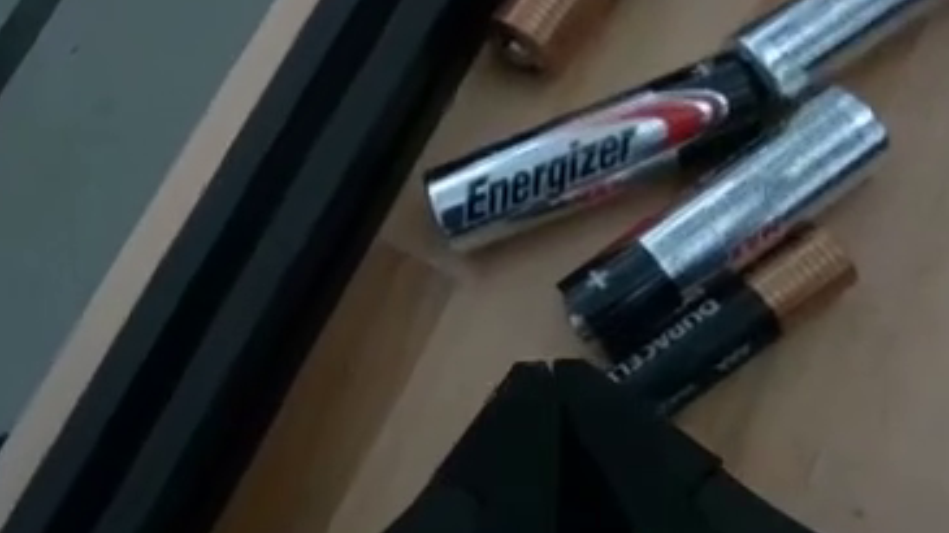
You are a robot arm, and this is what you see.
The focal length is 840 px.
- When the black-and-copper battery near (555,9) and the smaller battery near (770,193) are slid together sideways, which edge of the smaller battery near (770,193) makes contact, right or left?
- Left
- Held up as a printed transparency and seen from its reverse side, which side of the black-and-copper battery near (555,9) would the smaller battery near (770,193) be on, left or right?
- Left
